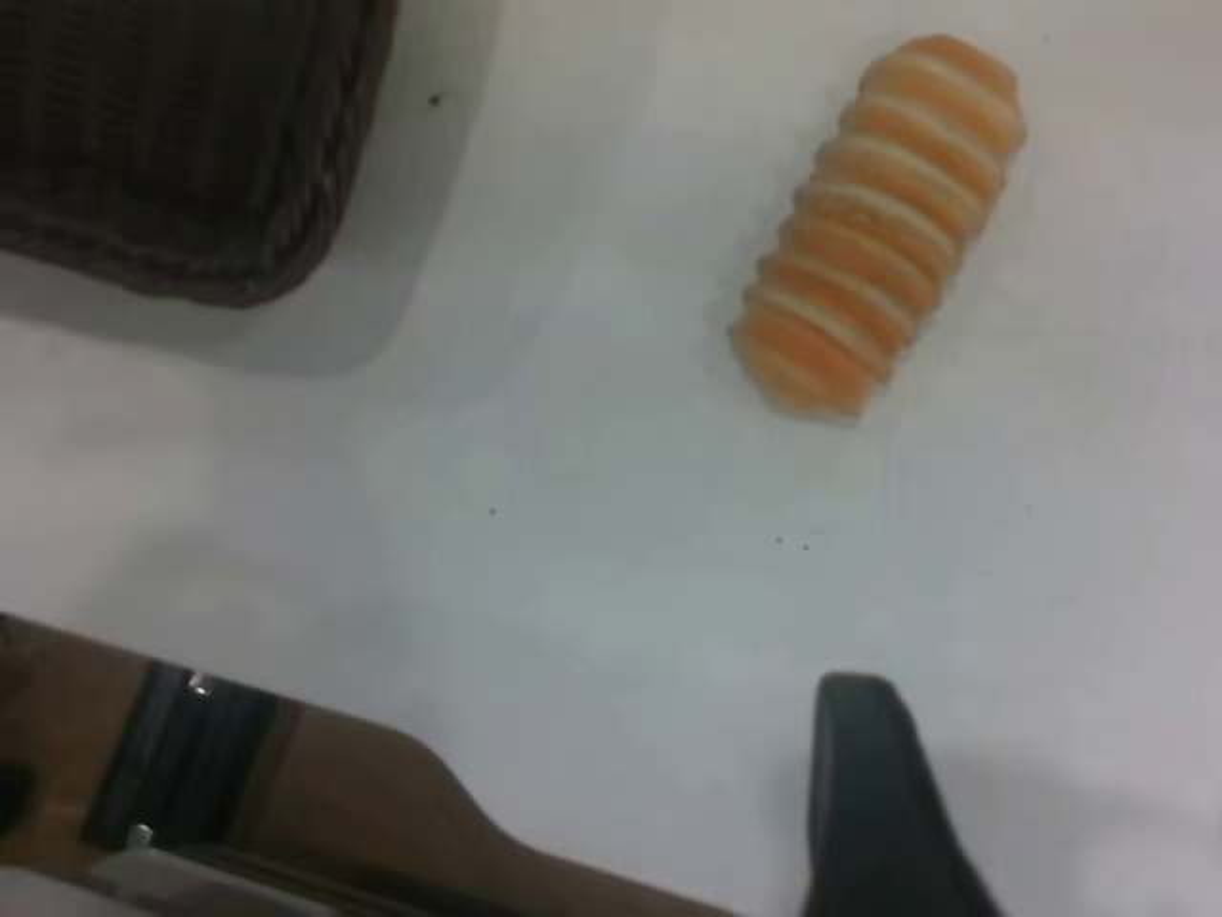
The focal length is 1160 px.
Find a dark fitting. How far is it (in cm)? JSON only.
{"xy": [231, 786], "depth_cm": 126.0}
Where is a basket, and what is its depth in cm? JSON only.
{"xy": [191, 155], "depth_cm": 47.8}
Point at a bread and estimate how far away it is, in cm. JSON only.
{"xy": [881, 228], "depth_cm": 40.2}
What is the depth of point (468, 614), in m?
0.427
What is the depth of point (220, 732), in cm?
127.3
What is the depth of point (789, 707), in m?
0.407
